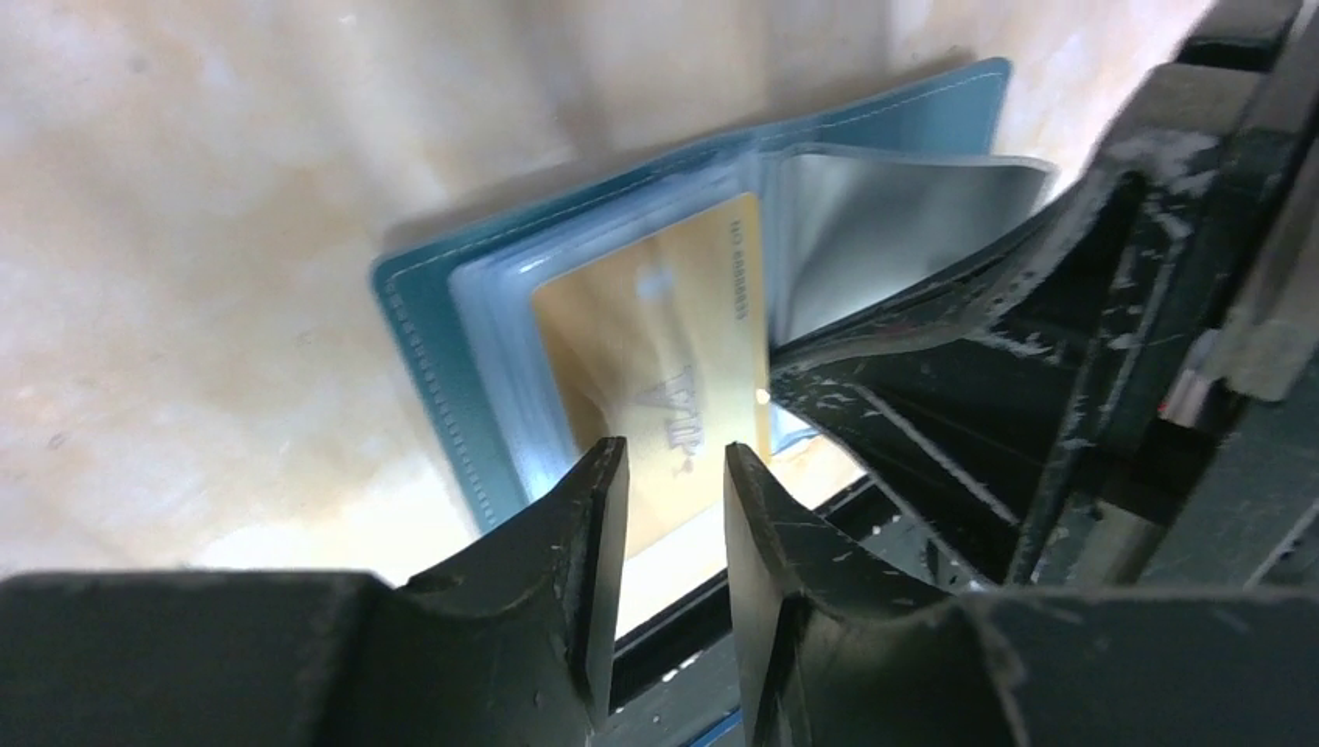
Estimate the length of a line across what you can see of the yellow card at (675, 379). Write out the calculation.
Physical span ≈ 5.1 cm
Endpoints: (571, 427), (765, 339)
Span in the image = sqrt((765 - 571)^2 + (427 - 339)^2) = 213 px
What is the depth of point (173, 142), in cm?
9.9
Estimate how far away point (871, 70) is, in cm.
15.6
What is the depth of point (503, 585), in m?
0.07
